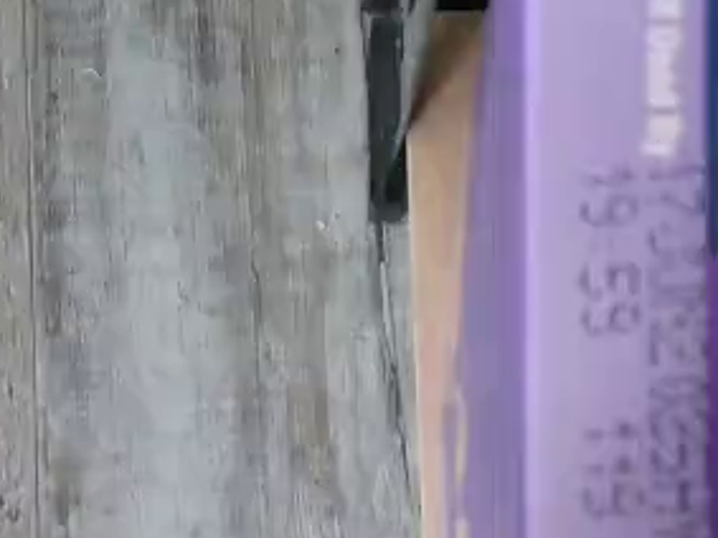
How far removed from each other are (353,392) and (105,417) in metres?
0.06

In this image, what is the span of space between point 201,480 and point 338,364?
0.04 meters

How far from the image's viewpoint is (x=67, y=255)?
0.38 m

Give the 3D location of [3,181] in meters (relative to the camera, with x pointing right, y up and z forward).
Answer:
(-0.090, 0.022, 0.383)

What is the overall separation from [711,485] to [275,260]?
0.922ft

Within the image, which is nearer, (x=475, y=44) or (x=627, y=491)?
(x=627, y=491)

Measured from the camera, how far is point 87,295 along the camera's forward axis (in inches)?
14.96

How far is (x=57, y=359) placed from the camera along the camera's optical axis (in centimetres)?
37.8

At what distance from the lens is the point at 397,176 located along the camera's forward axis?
353 mm

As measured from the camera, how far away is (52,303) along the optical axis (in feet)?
1.25

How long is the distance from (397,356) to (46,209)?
95 millimetres

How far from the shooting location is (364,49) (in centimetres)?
39.0

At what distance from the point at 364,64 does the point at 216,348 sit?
8.2 cm

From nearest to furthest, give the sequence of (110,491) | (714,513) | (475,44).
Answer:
(714,513), (475,44), (110,491)

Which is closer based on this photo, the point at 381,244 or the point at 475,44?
the point at 475,44

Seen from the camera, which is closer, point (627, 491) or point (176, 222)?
point (627, 491)

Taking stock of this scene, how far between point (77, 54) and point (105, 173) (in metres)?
0.03

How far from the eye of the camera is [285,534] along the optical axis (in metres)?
0.37

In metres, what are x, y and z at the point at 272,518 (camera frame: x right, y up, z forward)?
(-0.021, -0.062, 0.375)

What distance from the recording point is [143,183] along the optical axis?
38.4 centimetres

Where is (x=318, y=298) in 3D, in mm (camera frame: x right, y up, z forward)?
(-10, -7, 383)

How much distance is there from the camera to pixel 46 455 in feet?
1.23

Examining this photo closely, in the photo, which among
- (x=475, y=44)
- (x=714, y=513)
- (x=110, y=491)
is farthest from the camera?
(x=110, y=491)
